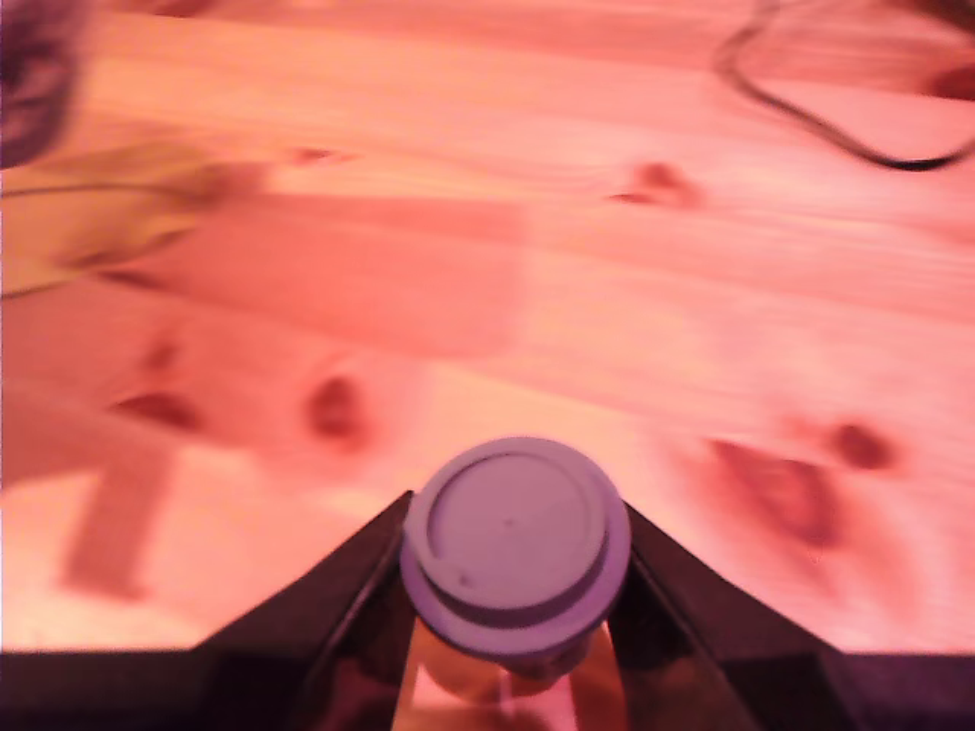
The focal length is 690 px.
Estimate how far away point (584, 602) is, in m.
0.098
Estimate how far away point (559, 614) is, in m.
0.097
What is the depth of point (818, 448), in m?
0.194
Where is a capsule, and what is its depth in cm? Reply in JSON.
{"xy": [517, 545], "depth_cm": 10.0}
